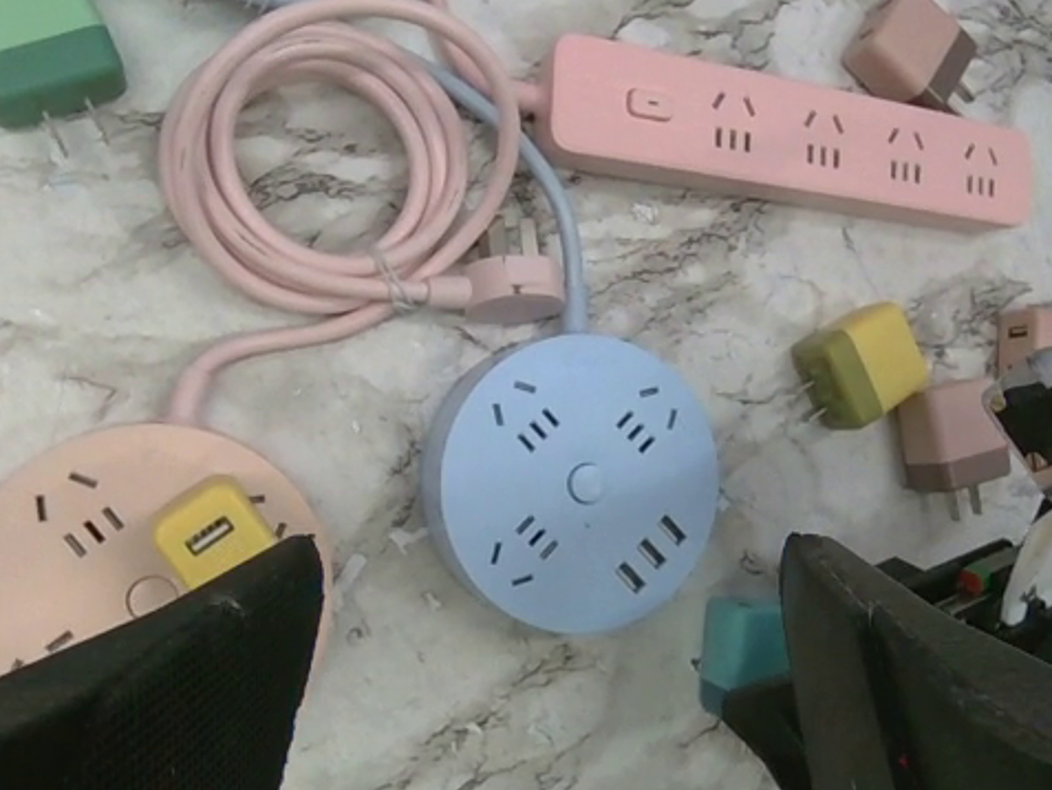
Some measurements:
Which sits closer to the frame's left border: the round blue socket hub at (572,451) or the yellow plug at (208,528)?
the yellow plug
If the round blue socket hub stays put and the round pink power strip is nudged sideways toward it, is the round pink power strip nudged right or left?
right
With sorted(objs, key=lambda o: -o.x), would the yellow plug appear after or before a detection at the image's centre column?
after
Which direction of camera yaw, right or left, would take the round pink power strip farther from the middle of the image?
right
